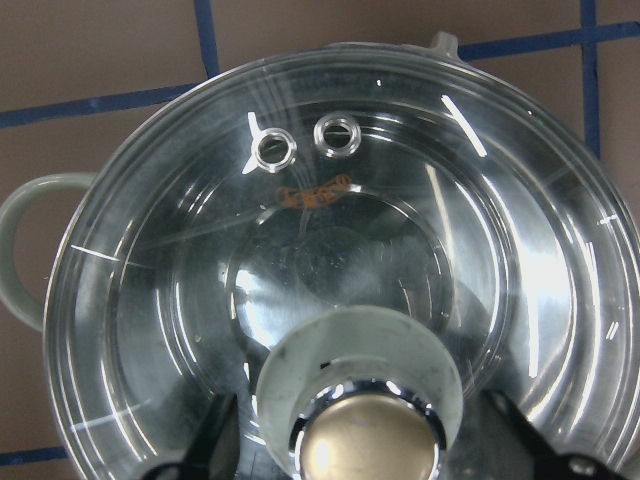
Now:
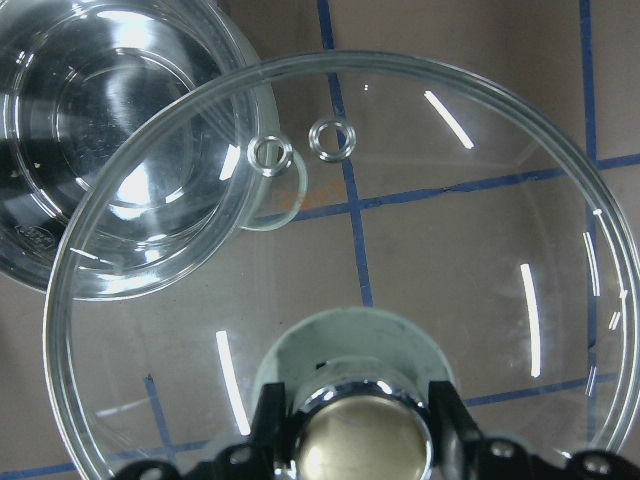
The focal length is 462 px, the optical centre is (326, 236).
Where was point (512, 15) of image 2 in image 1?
out of view
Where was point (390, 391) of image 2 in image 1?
moved
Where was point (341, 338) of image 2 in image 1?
moved
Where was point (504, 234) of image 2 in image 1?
out of view
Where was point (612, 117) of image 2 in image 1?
out of view
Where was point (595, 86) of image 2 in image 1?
out of view
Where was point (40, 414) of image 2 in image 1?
out of view
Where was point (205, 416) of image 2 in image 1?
out of view
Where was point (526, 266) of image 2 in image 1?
out of view
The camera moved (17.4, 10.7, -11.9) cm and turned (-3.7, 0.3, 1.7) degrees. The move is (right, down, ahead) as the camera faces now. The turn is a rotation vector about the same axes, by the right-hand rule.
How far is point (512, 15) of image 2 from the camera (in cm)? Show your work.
Match in image 1: out of view, so can't triangulate
Depth by eye ≈ 42.1 cm
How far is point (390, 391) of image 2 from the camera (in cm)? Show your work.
Match in image 1: it moved, so can't triangulate
Depth by eye ≈ 13.2 cm
